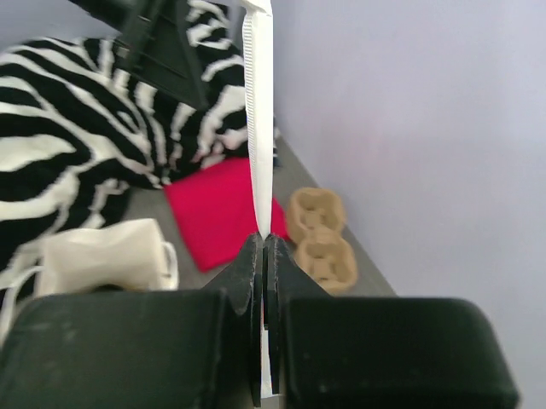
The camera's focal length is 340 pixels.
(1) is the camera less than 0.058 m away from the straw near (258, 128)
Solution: no
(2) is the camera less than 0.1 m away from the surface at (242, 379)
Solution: yes
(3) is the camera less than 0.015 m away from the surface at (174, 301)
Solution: no
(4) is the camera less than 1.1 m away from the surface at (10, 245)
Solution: yes
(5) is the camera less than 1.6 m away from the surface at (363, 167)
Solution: yes
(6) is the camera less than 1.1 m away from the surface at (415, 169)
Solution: yes
